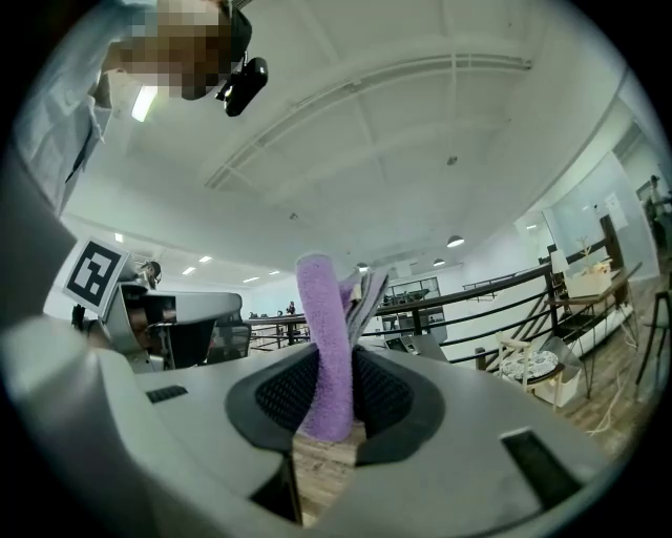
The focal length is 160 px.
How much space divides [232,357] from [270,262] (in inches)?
112.84

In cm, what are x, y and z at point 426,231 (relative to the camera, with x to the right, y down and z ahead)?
(319.5, -120.8, 516.0)

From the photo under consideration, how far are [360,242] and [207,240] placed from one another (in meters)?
4.54

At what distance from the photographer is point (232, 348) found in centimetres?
128.9

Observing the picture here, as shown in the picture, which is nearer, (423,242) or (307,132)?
(307,132)

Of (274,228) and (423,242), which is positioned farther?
(423,242)

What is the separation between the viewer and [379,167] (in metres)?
2.81

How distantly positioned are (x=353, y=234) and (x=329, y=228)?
88.2 centimetres

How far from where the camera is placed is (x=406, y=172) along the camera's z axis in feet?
9.64

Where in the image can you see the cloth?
(330, 352)

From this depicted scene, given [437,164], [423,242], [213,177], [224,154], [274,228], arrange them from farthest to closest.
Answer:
[423,242], [274,228], [437,164], [213,177], [224,154]

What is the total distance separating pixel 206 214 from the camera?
242.2 cm

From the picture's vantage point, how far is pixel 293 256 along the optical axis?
4430mm

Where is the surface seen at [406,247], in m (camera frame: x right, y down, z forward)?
(2.880, -0.750, 6.221)

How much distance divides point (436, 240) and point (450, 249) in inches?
32.16

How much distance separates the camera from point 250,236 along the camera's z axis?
3.30 metres

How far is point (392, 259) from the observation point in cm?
699.3

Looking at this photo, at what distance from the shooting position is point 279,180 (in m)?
2.84
